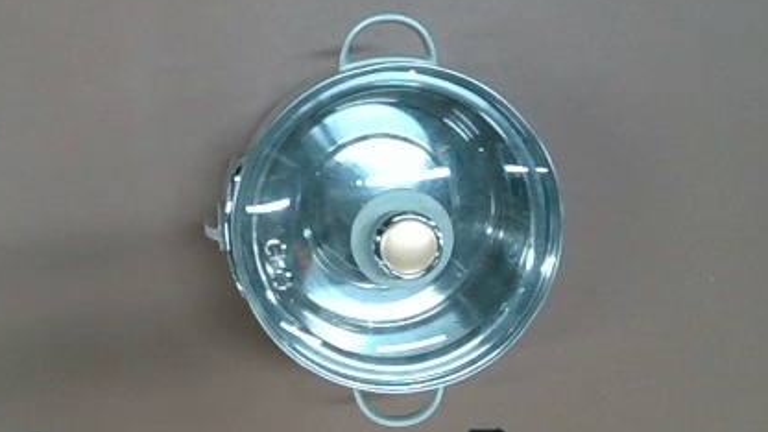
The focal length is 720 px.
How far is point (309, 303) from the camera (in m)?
0.58
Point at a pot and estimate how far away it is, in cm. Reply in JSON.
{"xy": [388, 231], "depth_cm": 47.7}
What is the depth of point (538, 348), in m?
0.66
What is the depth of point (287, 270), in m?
0.58
